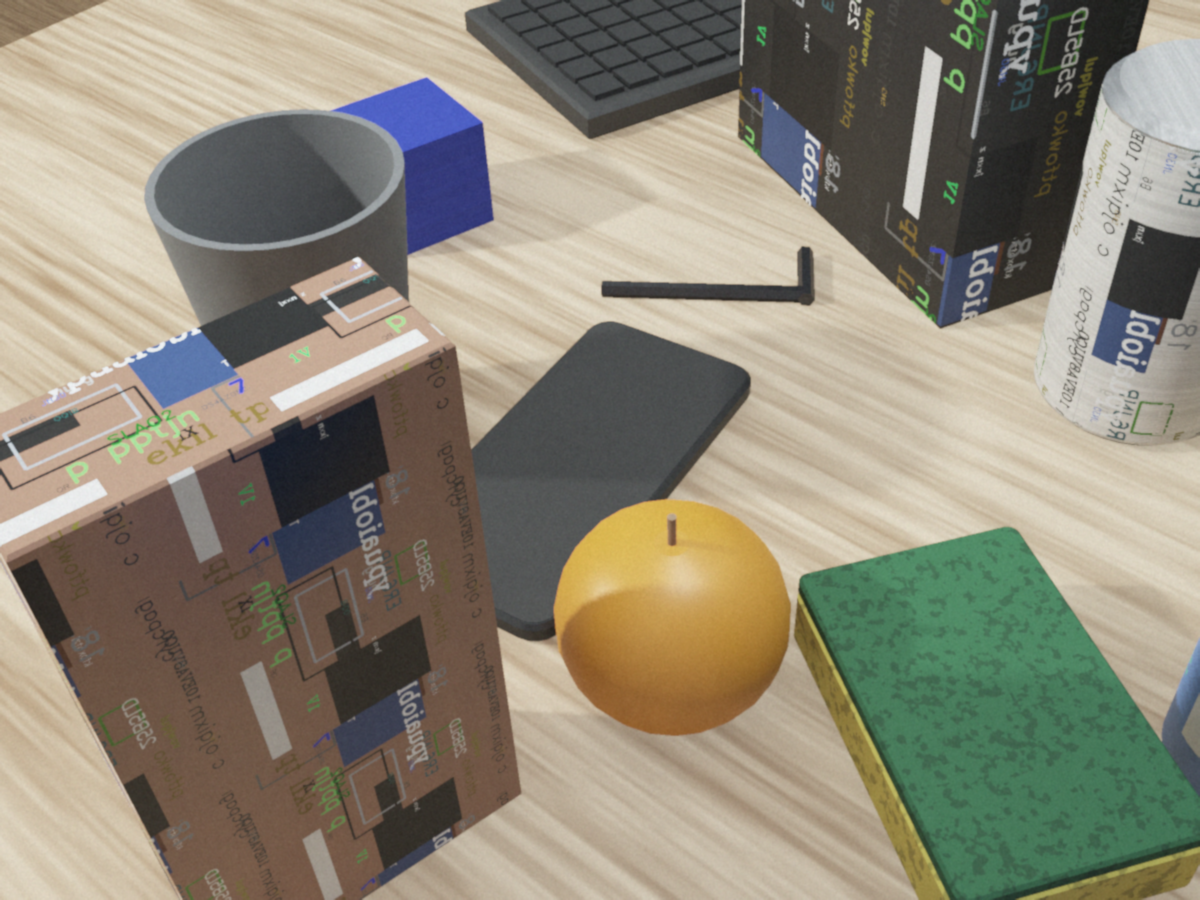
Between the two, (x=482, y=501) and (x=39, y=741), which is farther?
(x=482, y=501)

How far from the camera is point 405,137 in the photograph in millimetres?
540

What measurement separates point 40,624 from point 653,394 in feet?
0.91

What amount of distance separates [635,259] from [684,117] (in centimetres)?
11.6

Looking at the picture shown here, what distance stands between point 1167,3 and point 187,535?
0.64 meters

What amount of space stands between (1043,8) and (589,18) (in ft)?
0.98

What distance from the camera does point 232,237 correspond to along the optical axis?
1.473 feet

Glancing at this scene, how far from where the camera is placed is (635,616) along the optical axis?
349 millimetres

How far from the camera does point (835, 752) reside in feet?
1.25

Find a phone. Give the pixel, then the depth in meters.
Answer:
[591,456], 0.460 meters

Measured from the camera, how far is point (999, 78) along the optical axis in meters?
0.44

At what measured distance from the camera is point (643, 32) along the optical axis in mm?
663

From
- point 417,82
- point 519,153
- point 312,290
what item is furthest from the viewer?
point 519,153

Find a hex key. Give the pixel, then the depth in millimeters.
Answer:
[723, 290], 529 millimeters

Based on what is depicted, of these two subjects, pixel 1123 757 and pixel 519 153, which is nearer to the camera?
pixel 1123 757

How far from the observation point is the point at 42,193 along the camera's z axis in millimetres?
609

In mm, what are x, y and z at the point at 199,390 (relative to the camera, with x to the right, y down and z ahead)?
(-76, -11, 254)

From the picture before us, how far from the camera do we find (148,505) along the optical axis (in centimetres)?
23.7

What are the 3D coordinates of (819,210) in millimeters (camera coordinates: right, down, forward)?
(94, -102, 571)
